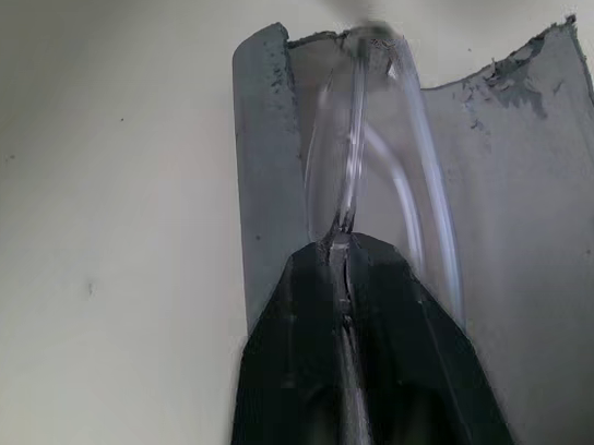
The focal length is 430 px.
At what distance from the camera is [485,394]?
58mm

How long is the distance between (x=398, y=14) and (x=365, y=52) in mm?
56

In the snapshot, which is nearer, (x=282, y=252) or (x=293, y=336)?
(x=293, y=336)

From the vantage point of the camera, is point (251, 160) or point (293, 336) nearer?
point (293, 336)

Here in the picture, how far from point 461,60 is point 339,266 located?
0.382 ft

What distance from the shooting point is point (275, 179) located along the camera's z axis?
10.8 cm

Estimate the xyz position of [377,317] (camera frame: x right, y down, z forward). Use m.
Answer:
(0.012, 0.015, 0.066)

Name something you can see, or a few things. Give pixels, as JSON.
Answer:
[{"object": "glasses", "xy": [356, 177]}]

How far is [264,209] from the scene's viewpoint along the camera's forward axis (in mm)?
107

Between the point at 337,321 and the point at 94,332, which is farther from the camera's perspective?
the point at 94,332

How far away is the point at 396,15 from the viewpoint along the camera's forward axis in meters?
0.177

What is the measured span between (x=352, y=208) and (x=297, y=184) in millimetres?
20

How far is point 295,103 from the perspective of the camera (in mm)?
116

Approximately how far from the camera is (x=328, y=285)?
2.93 inches

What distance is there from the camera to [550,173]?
129 mm

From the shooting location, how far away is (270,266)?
10.1cm

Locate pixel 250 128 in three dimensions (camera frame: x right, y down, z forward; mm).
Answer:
(-13, -26, 117)
